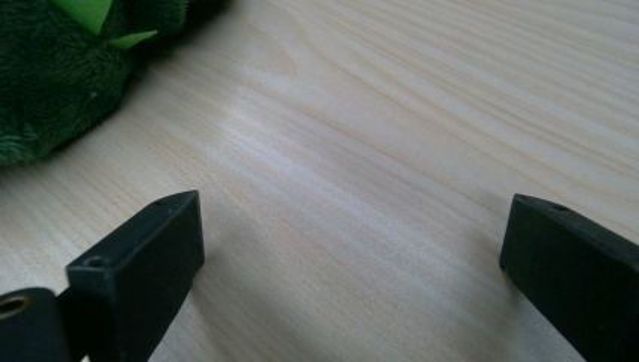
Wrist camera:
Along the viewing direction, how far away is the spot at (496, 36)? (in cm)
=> Depth: 14.5 cm.
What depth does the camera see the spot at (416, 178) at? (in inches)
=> Somewhere near 4.4 in.
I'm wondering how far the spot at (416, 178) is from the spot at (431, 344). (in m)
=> ~0.051 m
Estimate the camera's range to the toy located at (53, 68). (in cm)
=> I'd estimate 10.1 cm.
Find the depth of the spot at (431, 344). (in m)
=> It's about 0.089 m away.
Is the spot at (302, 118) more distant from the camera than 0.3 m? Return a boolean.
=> false
